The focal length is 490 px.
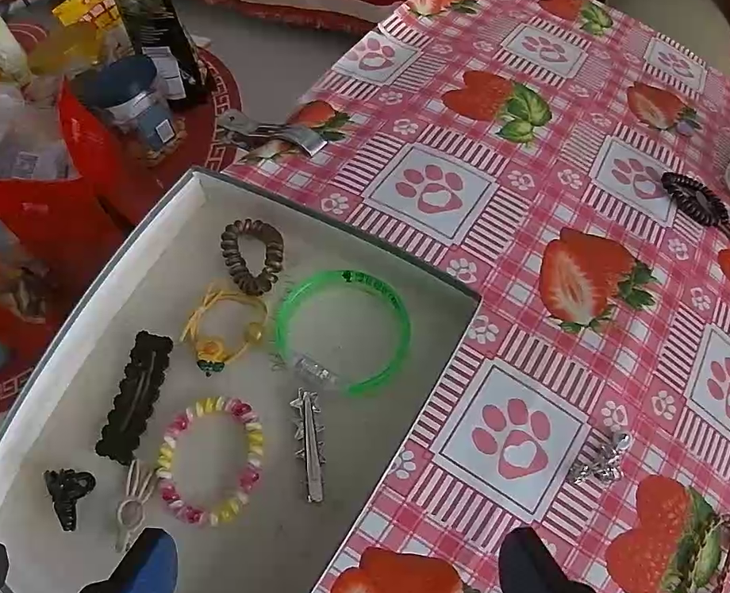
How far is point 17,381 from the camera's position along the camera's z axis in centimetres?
48.6

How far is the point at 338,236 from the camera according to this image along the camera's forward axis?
28.6cm

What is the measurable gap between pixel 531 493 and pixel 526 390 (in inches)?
2.30

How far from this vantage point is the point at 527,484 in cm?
24.1

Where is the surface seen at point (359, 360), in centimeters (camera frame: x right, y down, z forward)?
(-0.3, 3.5, 26.8)

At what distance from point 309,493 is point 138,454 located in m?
0.10

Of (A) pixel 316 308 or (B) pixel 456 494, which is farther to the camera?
(A) pixel 316 308

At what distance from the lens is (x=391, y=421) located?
0.25 metres

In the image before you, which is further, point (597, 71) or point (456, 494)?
point (597, 71)

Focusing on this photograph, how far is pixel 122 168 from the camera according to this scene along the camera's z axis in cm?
48.5

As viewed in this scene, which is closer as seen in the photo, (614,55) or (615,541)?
(615,541)

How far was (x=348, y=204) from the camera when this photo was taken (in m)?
0.33

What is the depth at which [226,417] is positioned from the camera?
254 mm

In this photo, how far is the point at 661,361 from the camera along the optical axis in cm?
27.2

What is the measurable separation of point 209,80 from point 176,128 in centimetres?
11.7

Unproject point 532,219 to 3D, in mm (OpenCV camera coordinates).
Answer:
(113, -56, 319)

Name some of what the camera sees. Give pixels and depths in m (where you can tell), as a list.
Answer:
- black coil tie (695,196)
- desk (651,375): 0.268 m

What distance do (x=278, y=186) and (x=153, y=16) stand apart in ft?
1.29
